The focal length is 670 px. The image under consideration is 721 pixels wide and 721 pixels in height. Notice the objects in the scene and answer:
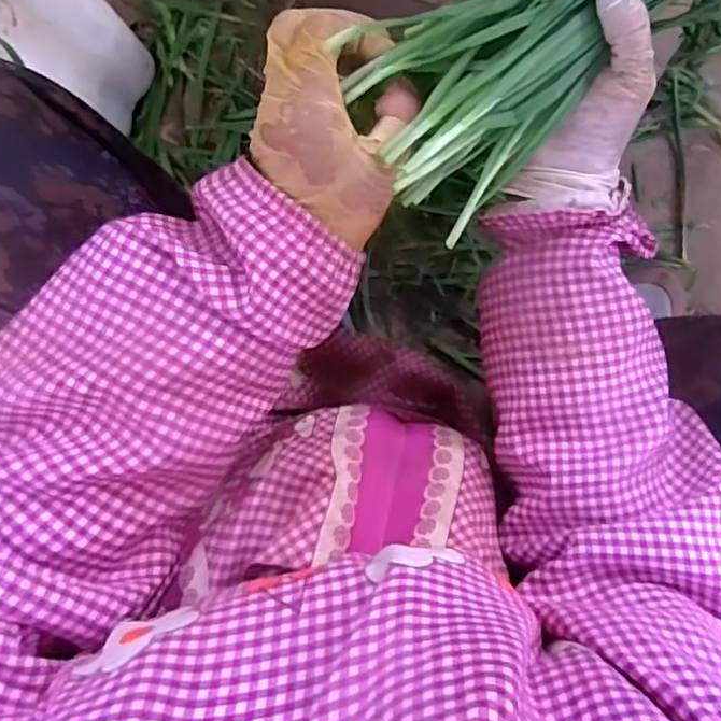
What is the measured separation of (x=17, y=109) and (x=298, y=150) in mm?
139

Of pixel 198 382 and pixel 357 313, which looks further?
pixel 357 313

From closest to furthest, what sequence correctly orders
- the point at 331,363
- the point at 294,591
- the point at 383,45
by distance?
the point at 294,591, the point at 383,45, the point at 331,363

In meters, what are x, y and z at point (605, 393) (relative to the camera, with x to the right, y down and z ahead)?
(0.129, 0.017, 0.340)

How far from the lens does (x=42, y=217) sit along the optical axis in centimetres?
33.9

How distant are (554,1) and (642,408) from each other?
8.27 inches

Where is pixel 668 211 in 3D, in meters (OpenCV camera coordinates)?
(0.333, -0.160, 0.666)

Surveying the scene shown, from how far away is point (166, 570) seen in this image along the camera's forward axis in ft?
1.193

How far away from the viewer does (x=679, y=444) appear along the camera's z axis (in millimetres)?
363

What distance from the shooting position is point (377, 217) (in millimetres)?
316

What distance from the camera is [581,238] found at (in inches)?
13.02

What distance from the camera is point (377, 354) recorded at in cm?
50.2

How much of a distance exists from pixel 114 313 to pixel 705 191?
610 millimetres

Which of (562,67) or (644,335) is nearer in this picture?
(562,67)

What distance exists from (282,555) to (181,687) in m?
0.091

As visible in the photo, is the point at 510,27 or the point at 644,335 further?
the point at 644,335

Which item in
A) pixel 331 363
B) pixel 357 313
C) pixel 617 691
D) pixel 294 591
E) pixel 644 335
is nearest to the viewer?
pixel 617 691

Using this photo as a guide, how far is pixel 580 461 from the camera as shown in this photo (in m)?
0.342

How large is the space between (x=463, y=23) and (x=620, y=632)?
0.910 feet

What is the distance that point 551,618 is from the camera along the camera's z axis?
311 mm

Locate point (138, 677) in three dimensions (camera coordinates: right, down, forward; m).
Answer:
(-0.071, 0.103, 0.250)

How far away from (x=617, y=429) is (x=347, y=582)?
0.160 meters

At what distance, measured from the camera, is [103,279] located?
1.051 feet
